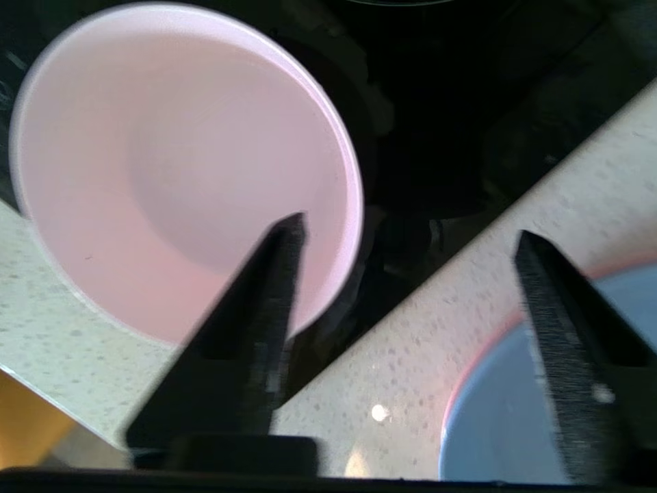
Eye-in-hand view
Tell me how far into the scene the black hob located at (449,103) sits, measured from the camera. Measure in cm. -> 18.5 cm
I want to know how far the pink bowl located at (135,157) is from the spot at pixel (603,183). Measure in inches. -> 8.0 in
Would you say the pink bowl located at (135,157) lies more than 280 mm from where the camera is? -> no
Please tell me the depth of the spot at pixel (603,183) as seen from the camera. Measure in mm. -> 187 mm
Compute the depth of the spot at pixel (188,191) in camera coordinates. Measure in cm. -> 20.3 cm
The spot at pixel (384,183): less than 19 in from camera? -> yes
